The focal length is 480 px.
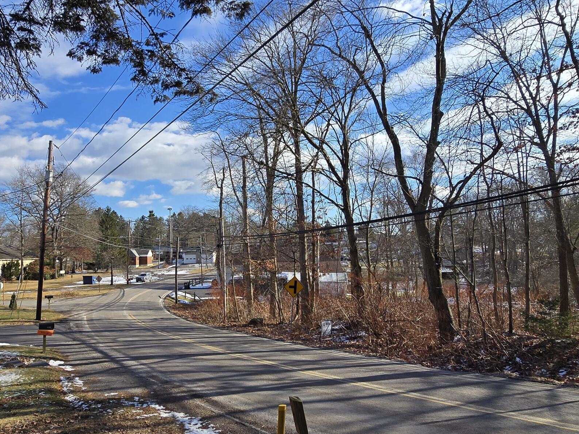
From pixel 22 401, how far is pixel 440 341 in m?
11.9

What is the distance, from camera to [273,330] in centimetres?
2311

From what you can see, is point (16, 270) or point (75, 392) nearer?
point (75, 392)

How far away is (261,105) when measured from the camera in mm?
21017

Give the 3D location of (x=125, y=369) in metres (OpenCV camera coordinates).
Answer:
(-4.37, 4.04, 12.36)

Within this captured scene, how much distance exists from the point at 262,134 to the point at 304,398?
583 inches

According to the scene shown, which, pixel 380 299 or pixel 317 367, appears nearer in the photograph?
pixel 317 367

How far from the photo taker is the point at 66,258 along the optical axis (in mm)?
67592

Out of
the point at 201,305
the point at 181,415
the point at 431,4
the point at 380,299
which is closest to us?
the point at 181,415

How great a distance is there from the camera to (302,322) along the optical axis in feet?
76.3

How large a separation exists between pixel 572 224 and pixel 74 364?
1008 inches

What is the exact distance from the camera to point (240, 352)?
50.6ft

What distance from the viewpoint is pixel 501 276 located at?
140 feet

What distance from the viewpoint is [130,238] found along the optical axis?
69564 millimetres

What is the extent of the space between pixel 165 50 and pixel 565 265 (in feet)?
71.5

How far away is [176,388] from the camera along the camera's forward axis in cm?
992

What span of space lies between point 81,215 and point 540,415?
5699cm

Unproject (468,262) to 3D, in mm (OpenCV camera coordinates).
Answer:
(8668, 2261, 24344)

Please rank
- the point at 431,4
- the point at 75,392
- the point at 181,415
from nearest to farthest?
the point at 181,415 → the point at 75,392 → the point at 431,4

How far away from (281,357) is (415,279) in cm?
1961

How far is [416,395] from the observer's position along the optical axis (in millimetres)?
9231

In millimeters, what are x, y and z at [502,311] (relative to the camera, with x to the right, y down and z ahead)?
(9156, 4112, 21728)

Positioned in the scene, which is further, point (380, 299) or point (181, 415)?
point (380, 299)
